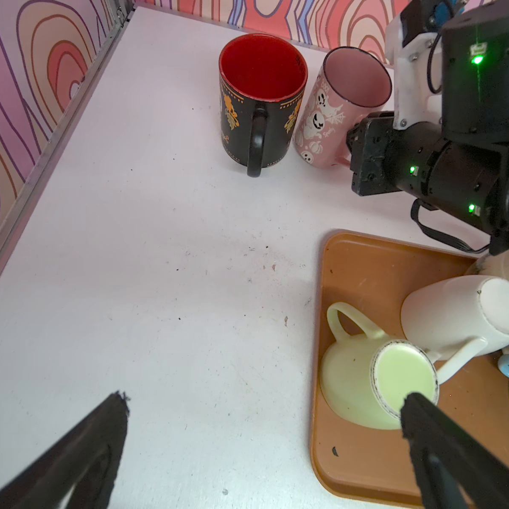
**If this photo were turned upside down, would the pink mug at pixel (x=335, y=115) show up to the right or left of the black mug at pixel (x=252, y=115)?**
left

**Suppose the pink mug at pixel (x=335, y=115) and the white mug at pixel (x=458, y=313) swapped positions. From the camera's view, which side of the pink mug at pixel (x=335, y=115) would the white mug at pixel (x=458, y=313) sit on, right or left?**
left

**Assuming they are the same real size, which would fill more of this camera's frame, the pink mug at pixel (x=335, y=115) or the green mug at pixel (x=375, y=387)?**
the green mug

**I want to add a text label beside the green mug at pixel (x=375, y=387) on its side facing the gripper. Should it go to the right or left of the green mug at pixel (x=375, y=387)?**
left

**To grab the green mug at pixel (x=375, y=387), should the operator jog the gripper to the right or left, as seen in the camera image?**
right

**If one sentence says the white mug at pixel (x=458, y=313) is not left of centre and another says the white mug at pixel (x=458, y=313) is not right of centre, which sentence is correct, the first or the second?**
the first

